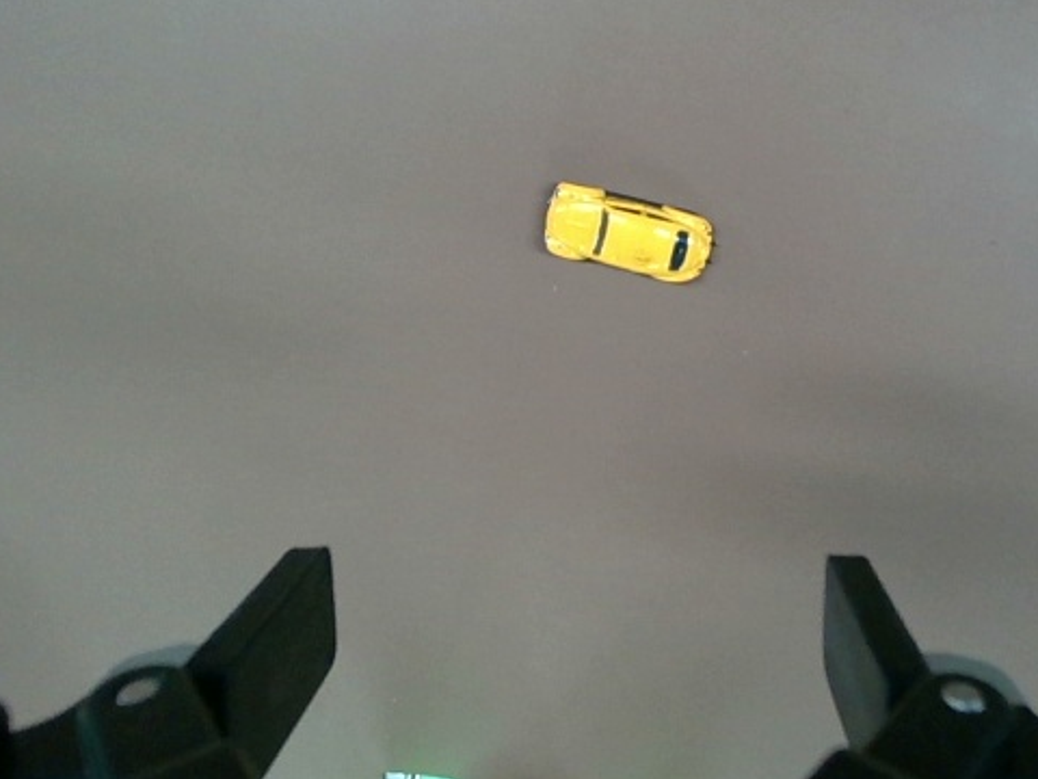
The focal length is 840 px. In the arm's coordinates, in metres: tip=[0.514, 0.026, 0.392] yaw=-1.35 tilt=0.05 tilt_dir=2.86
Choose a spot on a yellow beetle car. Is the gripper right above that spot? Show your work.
Yellow beetle car: at (628, 232)
Where the gripper would land: (633, 268)
Offset right in the picture ≈ -0.002 m
Offset up in the picture ≈ 0.023 m
Picture right, in the arm's axes = (cos(yaw), sin(yaw)) = (cos(-1.35), sin(-1.35)) = (0.219, -0.976)
Picture up, in the arm's axes = (-sin(yaw), cos(yaw)) = (0.976, 0.219)
Move = offset right × picture right + offset up × picture up = -0.002 × (0.219, -0.976) + 0.023 × (0.976, 0.219) = (0.022, 0.007) m
New position = tip + move = (0.514, 0.026) + (0.022, 0.007) = (0.536, 0.033) m
Distance to move = √(0.022² + 0.007²) = 0.023 m
Lined up (within 0.02 m)? 0.023 ≥ 0.02, so no
